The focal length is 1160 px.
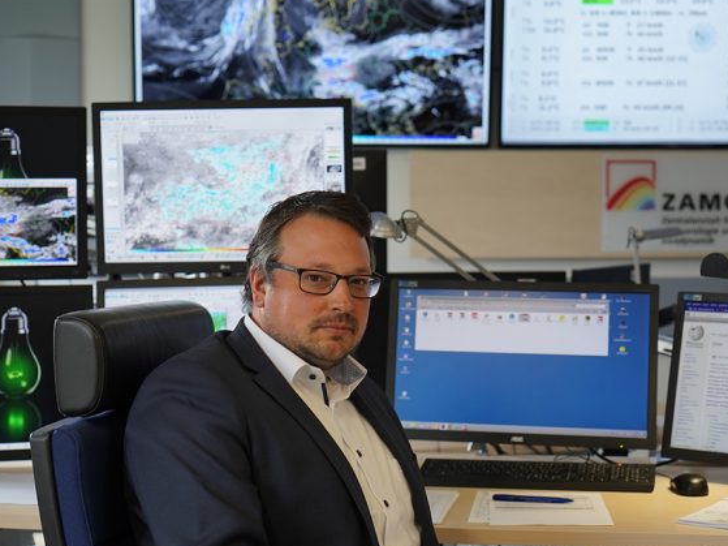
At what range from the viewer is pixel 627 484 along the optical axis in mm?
2469

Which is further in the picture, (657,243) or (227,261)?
(657,243)

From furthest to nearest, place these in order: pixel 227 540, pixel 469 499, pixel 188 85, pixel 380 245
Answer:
pixel 188 85 → pixel 380 245 → pixel 469 499 → pixel 227 540

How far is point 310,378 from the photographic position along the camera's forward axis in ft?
6.39

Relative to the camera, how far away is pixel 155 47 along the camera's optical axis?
4878 mm

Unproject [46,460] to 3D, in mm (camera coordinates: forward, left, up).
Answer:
(1627, 445, -262)

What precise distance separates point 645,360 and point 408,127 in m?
2.48

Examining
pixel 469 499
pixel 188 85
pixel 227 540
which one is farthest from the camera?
pixel 188 85

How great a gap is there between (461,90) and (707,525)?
9.83 feet

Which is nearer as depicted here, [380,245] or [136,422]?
[136,422]

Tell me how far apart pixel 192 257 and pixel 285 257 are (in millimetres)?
833

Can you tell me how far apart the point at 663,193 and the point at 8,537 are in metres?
3.41

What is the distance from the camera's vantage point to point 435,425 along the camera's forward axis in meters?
2.67

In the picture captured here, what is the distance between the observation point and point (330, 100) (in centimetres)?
266

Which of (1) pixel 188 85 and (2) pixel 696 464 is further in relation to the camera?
(1) pixel 188 85

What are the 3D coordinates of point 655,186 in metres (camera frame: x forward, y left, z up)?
(5.00, -1.26, 0.37)

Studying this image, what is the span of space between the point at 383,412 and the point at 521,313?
0.62 meters

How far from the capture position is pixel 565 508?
2.31 m

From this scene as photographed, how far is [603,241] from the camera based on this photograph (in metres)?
5.00

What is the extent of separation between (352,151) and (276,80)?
224 cm

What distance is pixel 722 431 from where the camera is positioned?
8.24 feet

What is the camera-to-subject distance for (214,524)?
1.59 metres

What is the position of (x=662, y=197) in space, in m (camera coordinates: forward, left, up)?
(5.01, -1.29, 0.33)
